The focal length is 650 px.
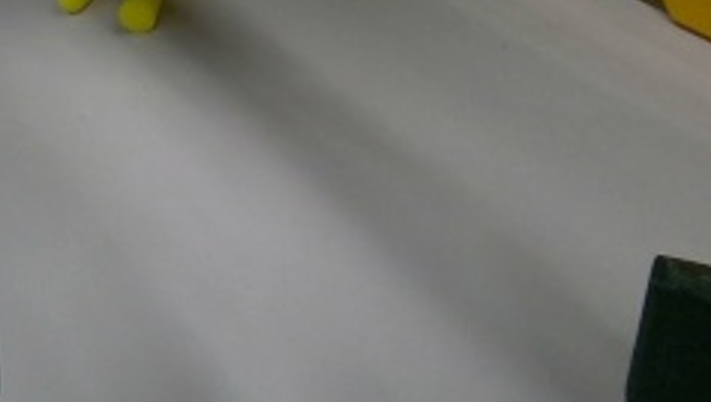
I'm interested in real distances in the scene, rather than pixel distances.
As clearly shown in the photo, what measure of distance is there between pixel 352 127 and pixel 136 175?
2.49 inches

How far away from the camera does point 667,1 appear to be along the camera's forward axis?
0.701ft

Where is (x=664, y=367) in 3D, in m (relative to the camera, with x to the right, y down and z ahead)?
(0.035, 0.019, 0.081)

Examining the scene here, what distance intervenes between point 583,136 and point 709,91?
3.9 centimetres

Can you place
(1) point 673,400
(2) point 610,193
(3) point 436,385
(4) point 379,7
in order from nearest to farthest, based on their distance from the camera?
1. (1) point 673,400
2. (3) point 436,385
3. (2) point 610,193
4. (4) point 379,7

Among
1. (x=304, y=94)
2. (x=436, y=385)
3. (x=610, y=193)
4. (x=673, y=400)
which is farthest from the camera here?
(x=304, y=94)

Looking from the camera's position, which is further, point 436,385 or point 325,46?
point 325,46

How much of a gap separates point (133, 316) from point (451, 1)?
14.6 centimetres

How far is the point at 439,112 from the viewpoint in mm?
194

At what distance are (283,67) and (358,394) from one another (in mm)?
109

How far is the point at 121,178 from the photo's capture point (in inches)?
7.02

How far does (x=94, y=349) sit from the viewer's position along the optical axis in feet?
0.477

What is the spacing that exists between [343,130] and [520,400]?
0.285 ft

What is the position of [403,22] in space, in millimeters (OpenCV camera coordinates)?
(14, -58, 219)

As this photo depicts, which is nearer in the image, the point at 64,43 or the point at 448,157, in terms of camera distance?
the point at 448,157

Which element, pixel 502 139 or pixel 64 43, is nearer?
pixel 502 139

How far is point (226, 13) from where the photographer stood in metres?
0.224

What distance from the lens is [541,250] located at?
165 millimetres

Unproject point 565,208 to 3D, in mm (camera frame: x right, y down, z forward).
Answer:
(51, 2, 173)

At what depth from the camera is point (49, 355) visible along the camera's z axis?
0.144 m

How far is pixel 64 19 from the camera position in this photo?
22.4cm

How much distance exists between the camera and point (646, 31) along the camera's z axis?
215 mm
